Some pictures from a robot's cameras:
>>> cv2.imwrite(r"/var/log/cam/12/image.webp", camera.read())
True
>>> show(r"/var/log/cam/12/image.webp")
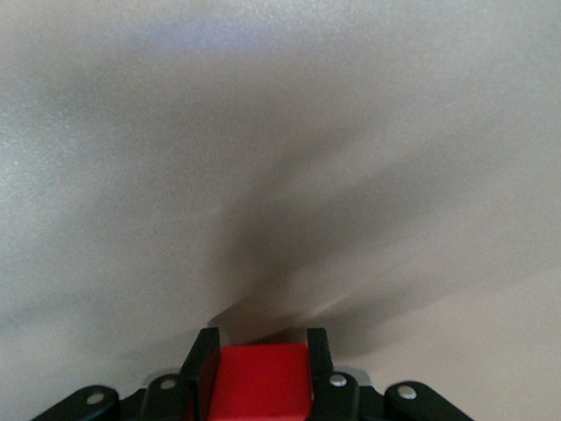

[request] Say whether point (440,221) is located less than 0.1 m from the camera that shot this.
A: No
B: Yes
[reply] A
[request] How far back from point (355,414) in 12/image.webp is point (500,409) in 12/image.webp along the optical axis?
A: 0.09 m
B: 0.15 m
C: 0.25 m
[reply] A
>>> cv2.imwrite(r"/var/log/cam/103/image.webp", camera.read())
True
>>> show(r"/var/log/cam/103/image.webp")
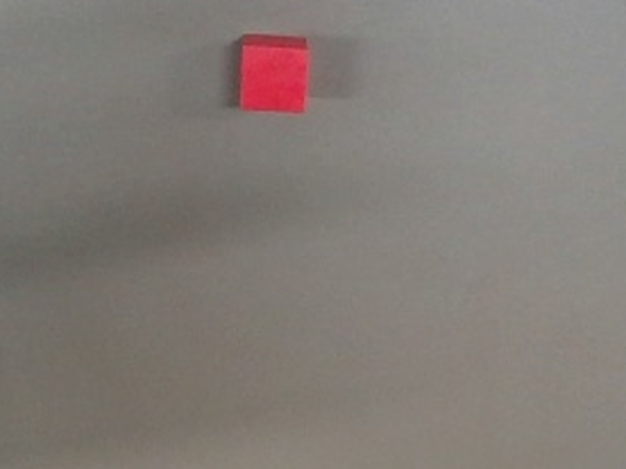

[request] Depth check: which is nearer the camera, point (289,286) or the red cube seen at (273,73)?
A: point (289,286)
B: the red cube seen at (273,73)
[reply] B
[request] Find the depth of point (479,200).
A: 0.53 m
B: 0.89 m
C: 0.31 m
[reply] A
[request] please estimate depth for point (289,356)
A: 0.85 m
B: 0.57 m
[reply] B
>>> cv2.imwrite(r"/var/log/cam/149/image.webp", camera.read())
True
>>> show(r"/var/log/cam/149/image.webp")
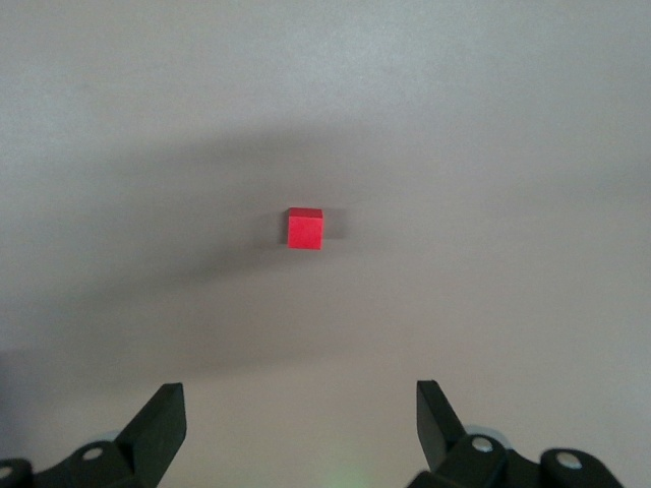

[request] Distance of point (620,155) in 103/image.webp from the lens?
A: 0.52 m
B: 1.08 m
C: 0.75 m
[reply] A
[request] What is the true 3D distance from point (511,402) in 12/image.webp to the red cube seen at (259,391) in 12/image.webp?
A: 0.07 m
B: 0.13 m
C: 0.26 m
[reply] B
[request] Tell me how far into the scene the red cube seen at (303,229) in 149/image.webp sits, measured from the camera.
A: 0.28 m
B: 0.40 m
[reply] B
